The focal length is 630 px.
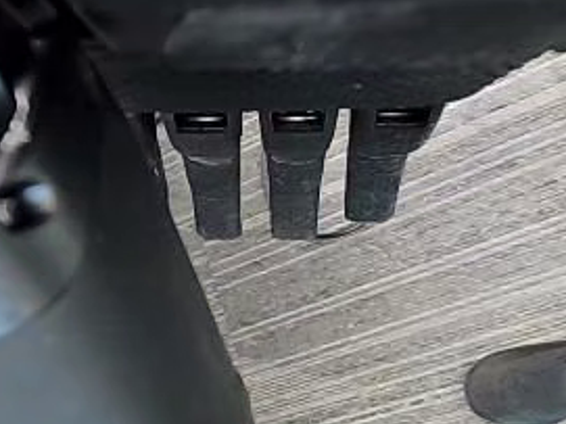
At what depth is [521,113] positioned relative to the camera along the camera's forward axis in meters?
0.643

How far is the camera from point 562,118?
2.064 feet

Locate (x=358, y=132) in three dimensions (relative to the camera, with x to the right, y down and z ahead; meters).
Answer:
(0.015, -0.016, 0.131)

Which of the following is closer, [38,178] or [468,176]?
[38,178]

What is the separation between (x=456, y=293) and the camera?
63.1cm

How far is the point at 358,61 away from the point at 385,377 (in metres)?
0.609

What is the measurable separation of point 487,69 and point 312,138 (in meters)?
0.061

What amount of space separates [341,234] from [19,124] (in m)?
0.642

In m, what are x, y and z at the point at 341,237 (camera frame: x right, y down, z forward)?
(0.061, 0.028, 0.687)

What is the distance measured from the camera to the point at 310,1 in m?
0.056

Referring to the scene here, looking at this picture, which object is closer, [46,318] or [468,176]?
[46,318]

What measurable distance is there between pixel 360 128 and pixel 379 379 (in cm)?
55.5

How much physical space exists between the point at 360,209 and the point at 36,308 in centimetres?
12.0

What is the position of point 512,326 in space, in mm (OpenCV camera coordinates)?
(218, 111, 606)

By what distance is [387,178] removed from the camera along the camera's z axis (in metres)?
0.149

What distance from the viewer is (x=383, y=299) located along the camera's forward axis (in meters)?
0.656

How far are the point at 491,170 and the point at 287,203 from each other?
51.8 cm

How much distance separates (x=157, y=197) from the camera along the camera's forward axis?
67 mm

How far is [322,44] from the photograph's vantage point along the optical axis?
0.212 feet

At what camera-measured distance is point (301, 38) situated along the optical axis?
0.063 m
